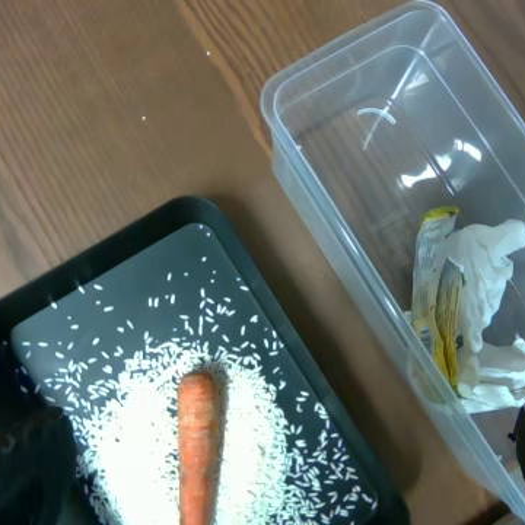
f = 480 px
Q1. Which one's nearer to the gripper jaws — the black tray at (85, 315) or the wrapper at (442, 292)?
A1. the wrapper

